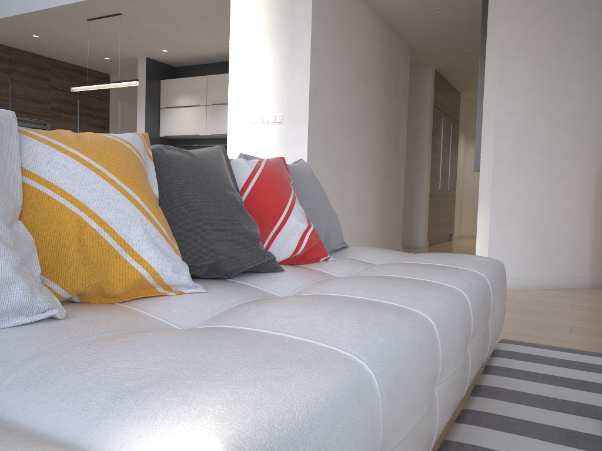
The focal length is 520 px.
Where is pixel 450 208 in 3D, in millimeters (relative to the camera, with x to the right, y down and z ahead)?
(2444, -275, 8551)

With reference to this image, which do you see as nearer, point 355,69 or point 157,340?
point 157,340

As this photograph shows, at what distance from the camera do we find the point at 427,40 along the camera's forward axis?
19.5ft

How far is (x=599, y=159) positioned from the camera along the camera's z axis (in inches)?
166

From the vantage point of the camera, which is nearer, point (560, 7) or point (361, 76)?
point (560, 7)

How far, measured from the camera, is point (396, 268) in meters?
1.81

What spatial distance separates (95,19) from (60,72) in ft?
7.45

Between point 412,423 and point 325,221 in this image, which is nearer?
point 412,423

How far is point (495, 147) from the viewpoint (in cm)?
392

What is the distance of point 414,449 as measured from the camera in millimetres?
1027

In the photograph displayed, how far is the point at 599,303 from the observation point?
358cm

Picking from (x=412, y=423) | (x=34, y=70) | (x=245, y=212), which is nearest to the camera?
(x=412, y=423)

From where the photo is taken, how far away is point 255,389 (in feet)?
2.16

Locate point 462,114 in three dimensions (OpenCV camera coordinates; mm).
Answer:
(2810, -1922, 9044)

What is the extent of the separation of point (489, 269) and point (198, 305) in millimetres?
1352

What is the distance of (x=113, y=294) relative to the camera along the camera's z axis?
1114 millimetres

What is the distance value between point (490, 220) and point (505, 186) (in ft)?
0.94

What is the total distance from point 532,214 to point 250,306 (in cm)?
350

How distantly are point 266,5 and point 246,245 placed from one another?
124 inches

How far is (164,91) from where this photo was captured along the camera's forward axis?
7322 mm

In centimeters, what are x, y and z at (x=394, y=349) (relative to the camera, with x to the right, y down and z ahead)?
(17, 23, 97)

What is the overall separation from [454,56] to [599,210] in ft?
10.2

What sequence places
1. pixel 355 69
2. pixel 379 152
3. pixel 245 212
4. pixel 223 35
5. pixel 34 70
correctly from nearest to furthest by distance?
pixel 245 212 → pixel 355 69 → pixel 379 152 → pixel 223 35 → pixel 34 70
